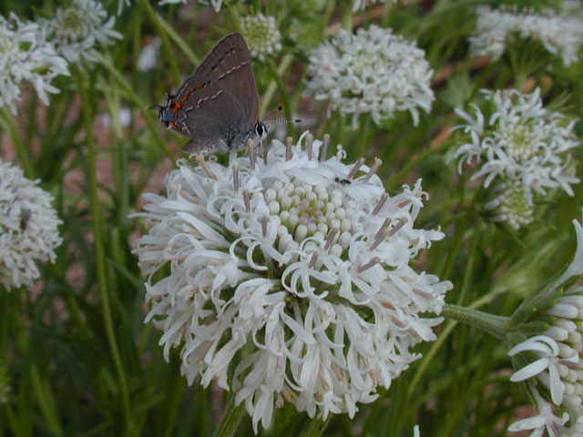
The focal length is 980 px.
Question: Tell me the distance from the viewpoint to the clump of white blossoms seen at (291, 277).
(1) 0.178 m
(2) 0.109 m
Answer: 2

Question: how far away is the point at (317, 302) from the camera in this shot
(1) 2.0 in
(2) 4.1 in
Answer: 2

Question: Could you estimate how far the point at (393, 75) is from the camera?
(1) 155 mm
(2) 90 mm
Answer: 1

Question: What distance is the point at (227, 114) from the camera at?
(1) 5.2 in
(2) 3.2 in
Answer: 1

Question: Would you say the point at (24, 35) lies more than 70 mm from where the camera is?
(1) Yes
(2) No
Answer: 1

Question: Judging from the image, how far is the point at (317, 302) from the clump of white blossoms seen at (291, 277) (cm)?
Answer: 0.5 cm

